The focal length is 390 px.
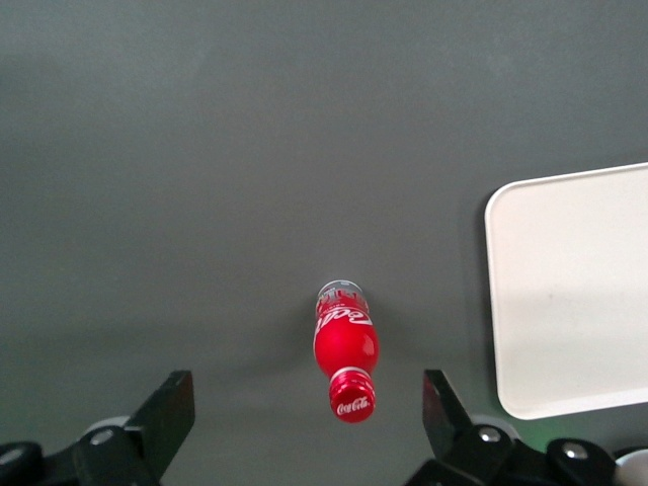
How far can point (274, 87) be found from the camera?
36.7 cm

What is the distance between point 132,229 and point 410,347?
312mm

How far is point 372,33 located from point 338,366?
0.980ft

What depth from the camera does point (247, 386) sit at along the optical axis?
41.9 cm

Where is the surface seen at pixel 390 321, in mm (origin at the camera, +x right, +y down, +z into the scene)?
(65, 82, 413)

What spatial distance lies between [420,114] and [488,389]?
0.31 metres

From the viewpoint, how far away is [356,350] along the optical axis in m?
0.26

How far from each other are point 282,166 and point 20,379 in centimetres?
35.5

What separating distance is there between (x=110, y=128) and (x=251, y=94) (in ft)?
0.45

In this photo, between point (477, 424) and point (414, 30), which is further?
point (414, 30)

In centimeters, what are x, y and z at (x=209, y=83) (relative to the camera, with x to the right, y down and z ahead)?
(-11.2, -15.0, 36.4)

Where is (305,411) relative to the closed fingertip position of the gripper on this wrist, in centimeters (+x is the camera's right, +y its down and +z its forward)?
(-1.6, 13.1, 27.2)

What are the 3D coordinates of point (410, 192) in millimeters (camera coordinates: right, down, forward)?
(82, -51, 391)

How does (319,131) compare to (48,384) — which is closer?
(319,131)

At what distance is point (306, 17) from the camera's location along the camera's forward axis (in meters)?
0.36

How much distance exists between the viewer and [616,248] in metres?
0.41

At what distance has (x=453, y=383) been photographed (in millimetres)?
429

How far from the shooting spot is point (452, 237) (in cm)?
40.0

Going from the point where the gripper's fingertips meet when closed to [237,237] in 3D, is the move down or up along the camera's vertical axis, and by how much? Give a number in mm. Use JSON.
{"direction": "up", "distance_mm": 60}

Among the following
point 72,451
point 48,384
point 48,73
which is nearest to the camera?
point 72,451

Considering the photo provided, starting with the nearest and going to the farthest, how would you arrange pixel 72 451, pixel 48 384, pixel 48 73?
pixel 72 451 → pixel 48 73 → pixel 48 384

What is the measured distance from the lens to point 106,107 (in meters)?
0.36

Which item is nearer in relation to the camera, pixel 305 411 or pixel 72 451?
pixel 72 451

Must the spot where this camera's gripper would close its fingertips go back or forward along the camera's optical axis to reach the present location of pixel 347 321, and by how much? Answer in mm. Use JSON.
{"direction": "forward", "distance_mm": 131}

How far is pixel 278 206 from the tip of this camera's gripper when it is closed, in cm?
25.2

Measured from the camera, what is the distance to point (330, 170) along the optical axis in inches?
15.09

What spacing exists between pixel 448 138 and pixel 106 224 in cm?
34.7
